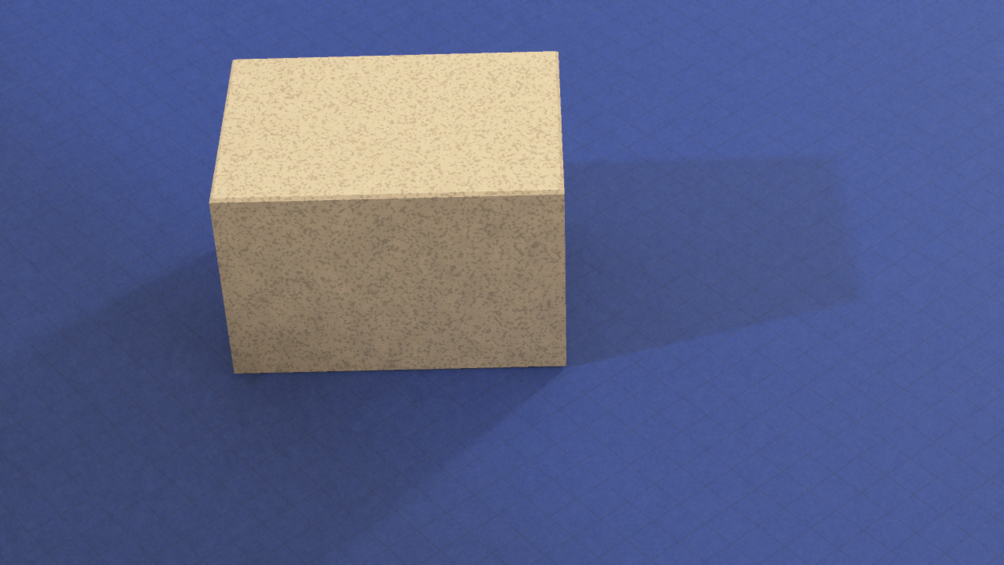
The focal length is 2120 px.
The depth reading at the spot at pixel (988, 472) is 502 mm.
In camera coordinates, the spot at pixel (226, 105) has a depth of 530 mm.
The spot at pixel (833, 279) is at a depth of 558 mm.
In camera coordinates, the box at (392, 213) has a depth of 502 mm.
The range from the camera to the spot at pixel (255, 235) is 506 mm.
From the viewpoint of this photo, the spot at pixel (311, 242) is 508 mm away.
